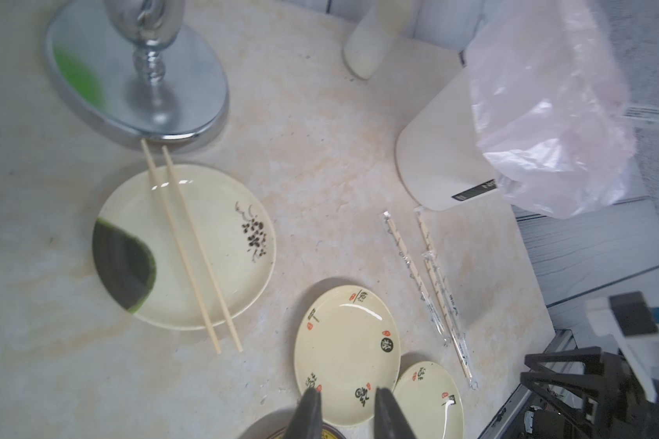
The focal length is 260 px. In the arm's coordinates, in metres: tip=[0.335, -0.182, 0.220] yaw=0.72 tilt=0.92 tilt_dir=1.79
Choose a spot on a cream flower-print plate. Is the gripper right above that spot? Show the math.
Cream flower-print plate: at (426, 395)
Spot straight below the gripper: (232, 359)
Error right in the image ≈ 0.269 m
Error up in the image ≈ -0.055 m
Image right, in the arm's axes = (cos(yaw), sin(yaw)) = (cos(0.72), sin(0.72)) = (0.752, 0.659)
Image up, in the arm's axes = (-sin(yaw), cos(yaw)) = (-0.659, 0.752)
Move = error right × image right + error up × image up = 0.269 × (0.752, 0.659) + (-0.055) × (-0.659, 0.752) = (0.239, 0.136) m
Target = tip + move = (0.335, -0.182) + (0.239, 0.136) = (0.574, -0.046) m
Distance to move = √(0.239² + 0.136²) = 0.275 m
Lined up (within 0.02 m)? 0.275 ≥ 0.02, so no
